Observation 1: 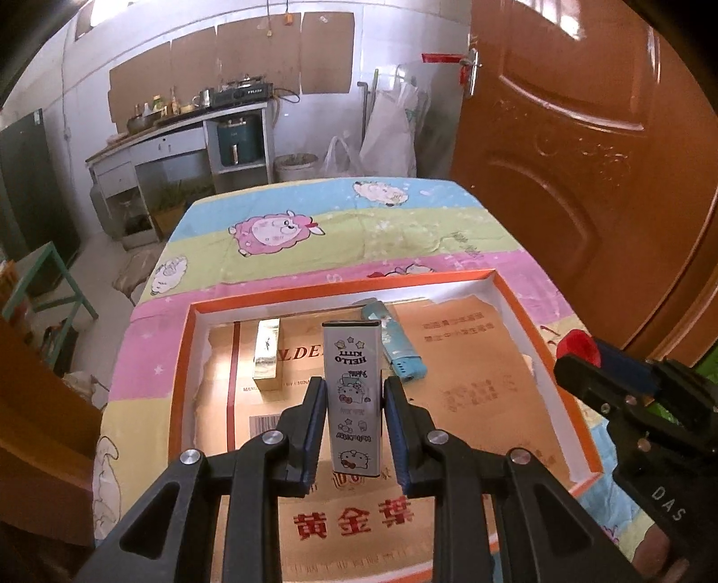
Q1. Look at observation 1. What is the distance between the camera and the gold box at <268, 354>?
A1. 200 mm.

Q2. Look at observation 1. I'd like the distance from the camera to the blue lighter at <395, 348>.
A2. 213 mm.

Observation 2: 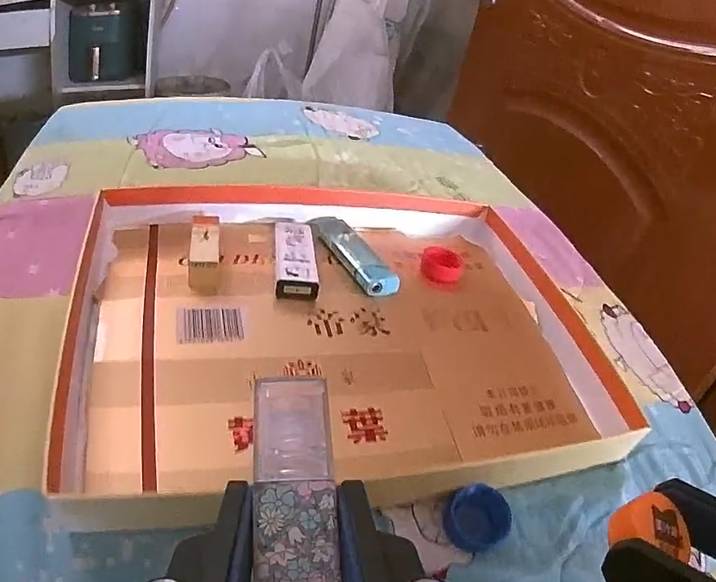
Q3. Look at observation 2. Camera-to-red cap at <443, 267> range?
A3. 343 mm.

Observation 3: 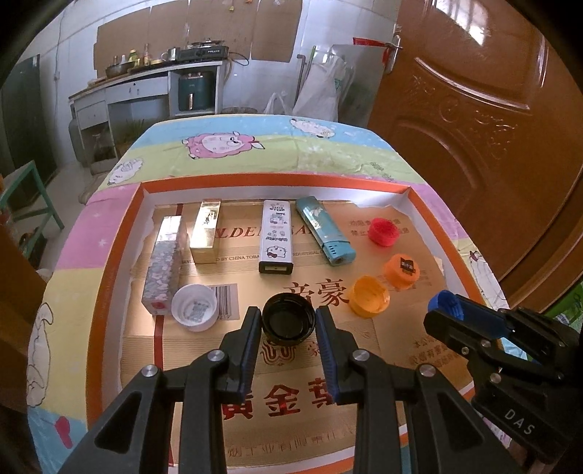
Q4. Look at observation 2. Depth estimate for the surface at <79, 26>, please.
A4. 1320 mm.

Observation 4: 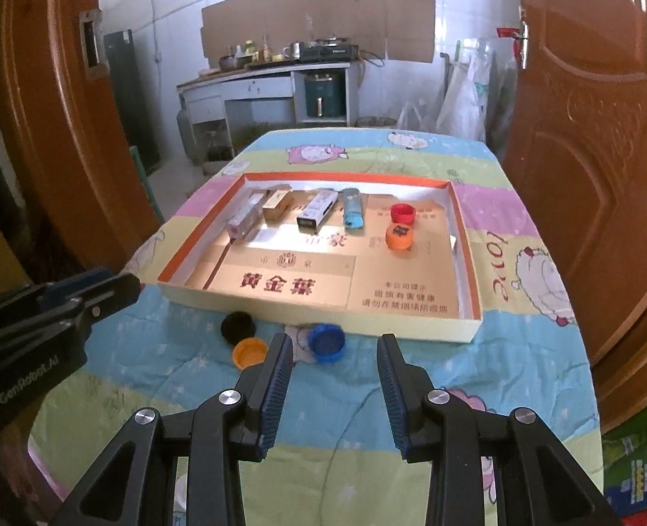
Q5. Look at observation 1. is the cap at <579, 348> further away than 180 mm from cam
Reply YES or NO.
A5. NO.

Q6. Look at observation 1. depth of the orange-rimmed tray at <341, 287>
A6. 240 mm.

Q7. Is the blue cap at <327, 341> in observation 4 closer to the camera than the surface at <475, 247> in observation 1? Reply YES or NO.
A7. YES.

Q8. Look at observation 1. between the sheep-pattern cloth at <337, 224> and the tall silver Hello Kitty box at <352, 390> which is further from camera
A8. The sheep-pattern cloth.

